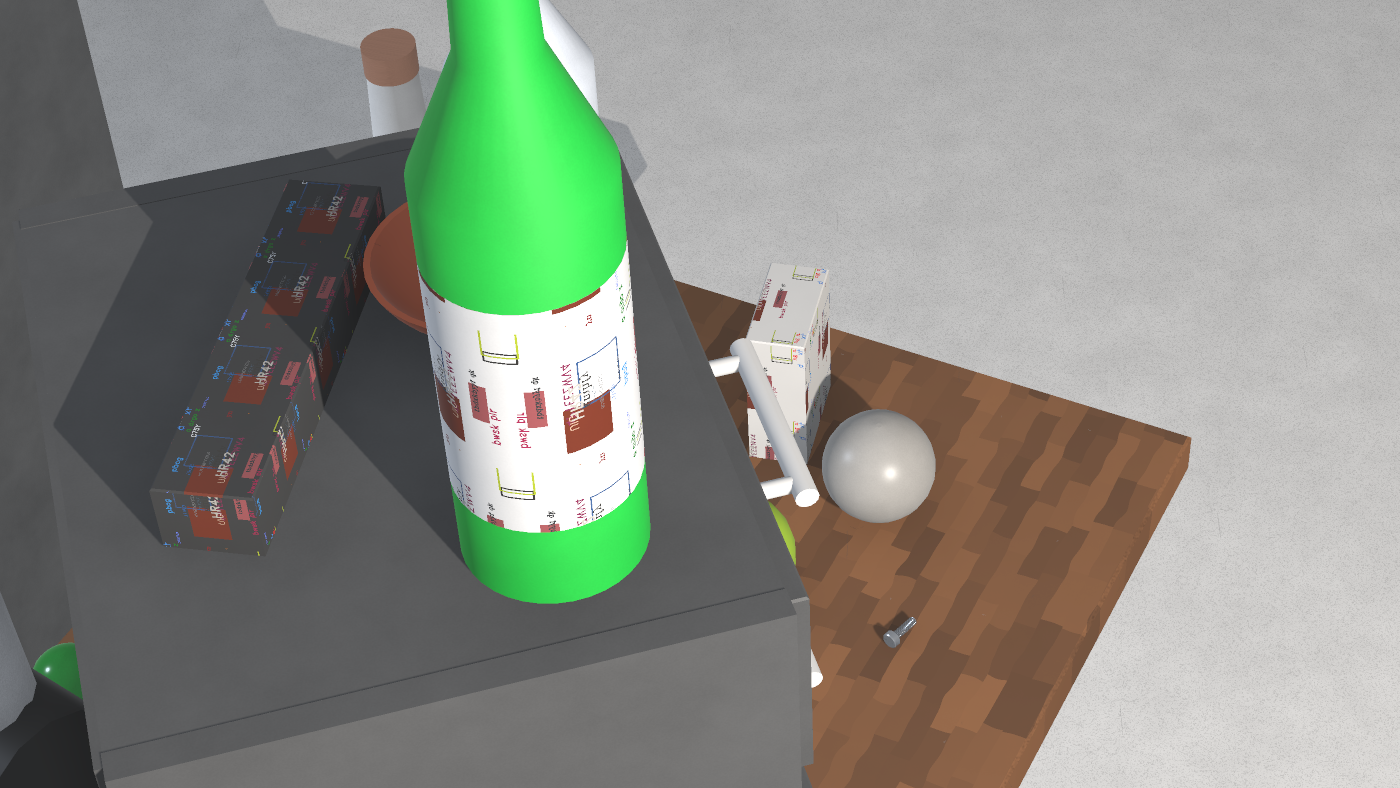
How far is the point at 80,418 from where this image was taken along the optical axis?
1129 millimetres

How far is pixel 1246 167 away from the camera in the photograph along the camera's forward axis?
298.0 centimetres

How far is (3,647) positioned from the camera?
1206 millimetres

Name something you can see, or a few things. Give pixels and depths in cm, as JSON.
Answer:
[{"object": "ball", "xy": [878, 466], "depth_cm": 154.3}]

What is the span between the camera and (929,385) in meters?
1.673

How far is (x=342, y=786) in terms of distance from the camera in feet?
3.361

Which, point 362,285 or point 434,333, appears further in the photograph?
point 362,285

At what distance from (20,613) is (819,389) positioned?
0.730 m

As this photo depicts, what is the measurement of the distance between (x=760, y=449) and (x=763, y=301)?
9.5 cm

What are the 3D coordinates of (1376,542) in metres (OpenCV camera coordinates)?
(0.646, 0.142, 2.562)

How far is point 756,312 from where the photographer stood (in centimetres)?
158.5

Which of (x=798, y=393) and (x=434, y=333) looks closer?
(x=434, y=333)

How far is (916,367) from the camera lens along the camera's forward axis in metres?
1.685

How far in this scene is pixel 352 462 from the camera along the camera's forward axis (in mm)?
1103

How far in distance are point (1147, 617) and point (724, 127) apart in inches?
33.84

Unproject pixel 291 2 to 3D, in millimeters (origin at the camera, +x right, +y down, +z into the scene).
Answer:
(-501, -480, 3294)

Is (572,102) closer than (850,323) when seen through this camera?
Yes

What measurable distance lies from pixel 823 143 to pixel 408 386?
6.394ft
